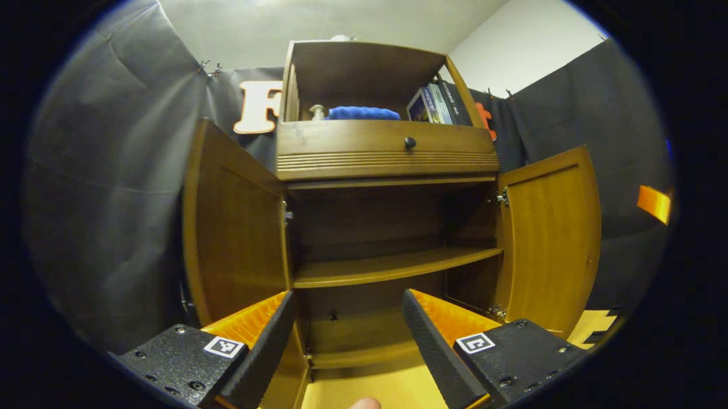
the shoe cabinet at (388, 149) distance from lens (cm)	43.3
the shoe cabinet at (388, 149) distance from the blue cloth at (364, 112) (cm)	12.9
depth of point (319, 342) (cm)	51.2
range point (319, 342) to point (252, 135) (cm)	85.0
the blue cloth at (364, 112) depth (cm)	46.7
